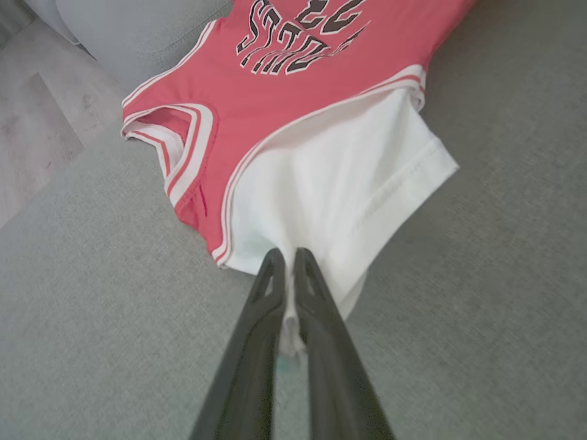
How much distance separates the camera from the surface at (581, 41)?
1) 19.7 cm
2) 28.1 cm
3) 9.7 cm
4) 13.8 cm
1
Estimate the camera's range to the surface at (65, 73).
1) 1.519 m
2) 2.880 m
1
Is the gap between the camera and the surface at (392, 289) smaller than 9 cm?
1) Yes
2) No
2
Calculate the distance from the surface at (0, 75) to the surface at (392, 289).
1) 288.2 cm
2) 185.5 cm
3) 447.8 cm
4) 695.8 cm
1
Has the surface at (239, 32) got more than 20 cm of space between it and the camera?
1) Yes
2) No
1
